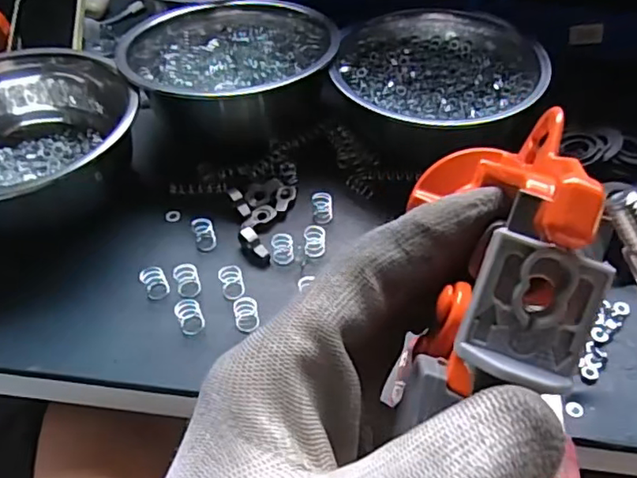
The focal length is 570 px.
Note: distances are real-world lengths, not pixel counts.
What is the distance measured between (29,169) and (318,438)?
0.454 metres

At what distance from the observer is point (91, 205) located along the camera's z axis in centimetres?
47.4

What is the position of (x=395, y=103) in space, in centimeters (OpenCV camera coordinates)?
(7.2, -12.4, 52.1)

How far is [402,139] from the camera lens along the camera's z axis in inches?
19.50

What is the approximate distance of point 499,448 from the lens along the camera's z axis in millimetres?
97

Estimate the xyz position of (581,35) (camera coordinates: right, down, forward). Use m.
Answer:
(0.255, -0.196, 0.537)

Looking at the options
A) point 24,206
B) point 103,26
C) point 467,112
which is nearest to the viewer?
point 24,206

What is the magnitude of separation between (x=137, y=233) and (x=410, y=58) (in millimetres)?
299

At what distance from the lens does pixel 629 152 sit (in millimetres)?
486

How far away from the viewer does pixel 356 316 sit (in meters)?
0.140

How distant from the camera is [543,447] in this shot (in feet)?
0.318

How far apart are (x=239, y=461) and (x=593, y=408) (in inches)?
11.41

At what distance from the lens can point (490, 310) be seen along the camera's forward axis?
0.373 ft

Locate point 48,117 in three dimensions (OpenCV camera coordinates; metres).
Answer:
(-0.221, -0.101, 0.487)

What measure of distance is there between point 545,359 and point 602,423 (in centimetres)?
26.9

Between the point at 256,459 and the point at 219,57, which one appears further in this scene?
the point at 219,57

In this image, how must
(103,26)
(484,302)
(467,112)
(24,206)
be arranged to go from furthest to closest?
(103,26) > (467,112) > (24,206) > (484,302)

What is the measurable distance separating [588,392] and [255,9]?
41.9cm

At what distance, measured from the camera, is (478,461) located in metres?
0.097

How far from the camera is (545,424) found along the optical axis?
0.097 meters

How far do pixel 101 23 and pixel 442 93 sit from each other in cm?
40.4

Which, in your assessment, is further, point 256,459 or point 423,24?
point 423,24

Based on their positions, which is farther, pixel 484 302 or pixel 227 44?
pixel 227 44
